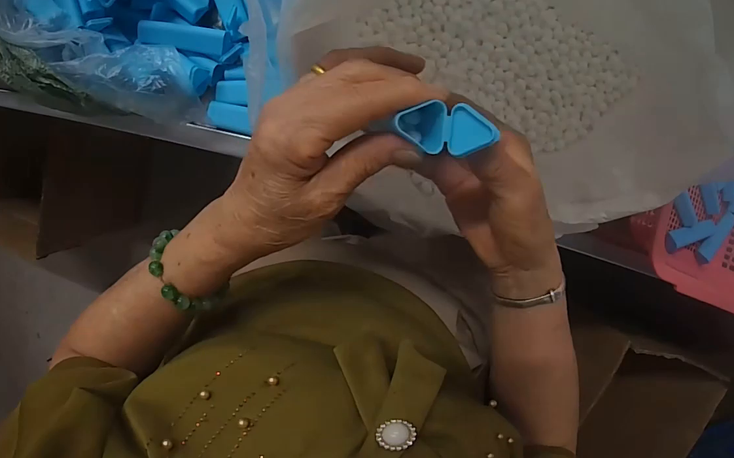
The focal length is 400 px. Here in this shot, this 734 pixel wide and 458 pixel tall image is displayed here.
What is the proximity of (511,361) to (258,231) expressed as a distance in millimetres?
205

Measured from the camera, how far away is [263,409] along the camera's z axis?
0.190 m

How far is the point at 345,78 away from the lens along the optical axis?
18.2cm

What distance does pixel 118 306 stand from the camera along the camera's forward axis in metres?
0.230

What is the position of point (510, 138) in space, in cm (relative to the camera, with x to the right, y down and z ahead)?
(8.3, -5.2, 21.8)

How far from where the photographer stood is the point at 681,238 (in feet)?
1.233

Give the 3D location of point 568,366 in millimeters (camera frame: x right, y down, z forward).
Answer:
(155, 104, 268)

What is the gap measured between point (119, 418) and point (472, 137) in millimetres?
229

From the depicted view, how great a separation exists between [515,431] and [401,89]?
0.243 meters

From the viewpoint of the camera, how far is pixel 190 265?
218 millimetres

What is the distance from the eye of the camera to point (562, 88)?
319mm

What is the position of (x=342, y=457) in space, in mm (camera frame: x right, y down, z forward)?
(-11, 115, 180)

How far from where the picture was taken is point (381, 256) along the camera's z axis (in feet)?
1.349

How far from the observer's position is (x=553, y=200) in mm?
329

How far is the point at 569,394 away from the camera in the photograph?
0.901 feet

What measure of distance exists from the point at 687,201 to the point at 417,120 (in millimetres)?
405
